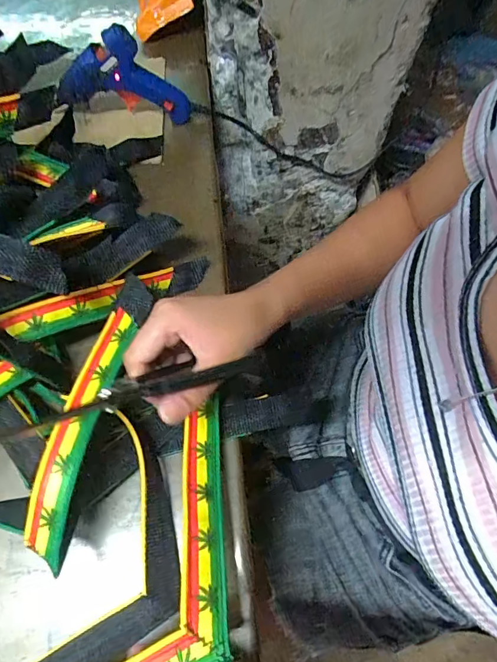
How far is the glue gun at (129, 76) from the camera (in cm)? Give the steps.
Edge pixels: (58, 86), (192, 110)
True size ≈ 13.3 cm
Size in the image = √((192 - 58)² + (110 - 86)²) = 136 px
Focal length ≈ 430 px
Depth = focal length · true size / size in the image = 430 · 13.3 / 136 = 42.1 cm
